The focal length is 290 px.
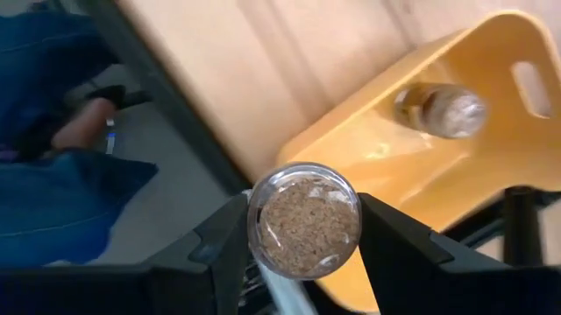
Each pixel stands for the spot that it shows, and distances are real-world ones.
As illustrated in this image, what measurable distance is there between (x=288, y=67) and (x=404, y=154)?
134mm

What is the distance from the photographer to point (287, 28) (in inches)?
8.88

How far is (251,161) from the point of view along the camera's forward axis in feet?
0.84

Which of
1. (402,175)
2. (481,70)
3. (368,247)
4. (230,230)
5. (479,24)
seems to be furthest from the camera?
(402,175)

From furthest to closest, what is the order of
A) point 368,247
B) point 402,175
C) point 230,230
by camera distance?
point 402,175 → point 368,247 → point 230,230

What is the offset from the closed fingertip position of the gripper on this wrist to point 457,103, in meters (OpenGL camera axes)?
(0.112, 0.055, -0.085)

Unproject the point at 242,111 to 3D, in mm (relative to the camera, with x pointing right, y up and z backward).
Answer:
(-31, 39, -242)

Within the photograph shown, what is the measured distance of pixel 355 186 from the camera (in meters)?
0.27

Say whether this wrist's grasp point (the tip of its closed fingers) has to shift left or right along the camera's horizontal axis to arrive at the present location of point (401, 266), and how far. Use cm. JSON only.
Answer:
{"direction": "right", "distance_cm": 2.2}

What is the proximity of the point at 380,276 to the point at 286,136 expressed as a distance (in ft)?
0.58

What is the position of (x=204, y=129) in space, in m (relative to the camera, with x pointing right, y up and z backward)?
(-0.063, 0.023, -0.242)

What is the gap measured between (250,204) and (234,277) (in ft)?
0.08

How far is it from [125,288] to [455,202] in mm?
271

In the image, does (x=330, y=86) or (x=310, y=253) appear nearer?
(x=310, y=253)

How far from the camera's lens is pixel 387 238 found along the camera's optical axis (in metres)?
0.08

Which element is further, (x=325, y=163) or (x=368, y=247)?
(x=325, y=163)

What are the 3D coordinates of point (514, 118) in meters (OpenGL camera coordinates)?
(0.187, 0.031, -0.223)

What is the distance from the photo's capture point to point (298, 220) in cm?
9.0

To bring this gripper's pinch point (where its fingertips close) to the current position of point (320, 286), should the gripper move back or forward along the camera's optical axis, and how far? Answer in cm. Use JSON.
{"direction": "forward", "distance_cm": 10.5}

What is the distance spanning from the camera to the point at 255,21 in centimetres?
22.2

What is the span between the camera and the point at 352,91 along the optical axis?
0.24 m

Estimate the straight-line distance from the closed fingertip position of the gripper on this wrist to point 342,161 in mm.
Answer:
162

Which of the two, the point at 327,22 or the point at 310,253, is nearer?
the point at 310,253

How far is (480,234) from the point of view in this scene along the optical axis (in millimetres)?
256

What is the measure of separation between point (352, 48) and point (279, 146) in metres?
0.10

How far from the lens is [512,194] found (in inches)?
8.92
